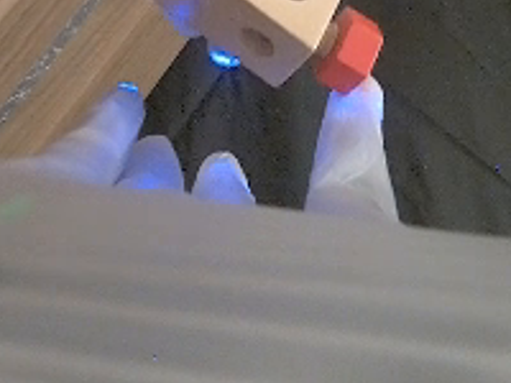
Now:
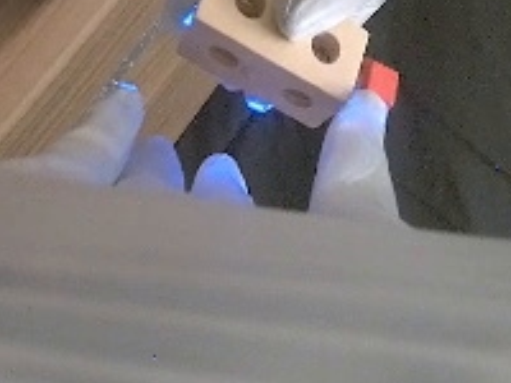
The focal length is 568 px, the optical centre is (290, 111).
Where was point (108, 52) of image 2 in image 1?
[47, 14]
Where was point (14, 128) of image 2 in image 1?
out of view
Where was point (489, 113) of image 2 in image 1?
[450, 88]
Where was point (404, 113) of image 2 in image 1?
hidden
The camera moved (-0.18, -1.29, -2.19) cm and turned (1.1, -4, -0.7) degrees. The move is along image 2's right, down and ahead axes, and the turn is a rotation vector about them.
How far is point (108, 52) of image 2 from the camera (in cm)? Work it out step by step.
Match in image 1: (47, 14)
Lens distortion: small, but non-square pixels can throw off triangulation
Depth by eye ≈ 38.0 cm
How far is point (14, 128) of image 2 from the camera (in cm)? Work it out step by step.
Match in image 1: out of view, so can't triangulate
Depth by eye ≈ 32.9 cm
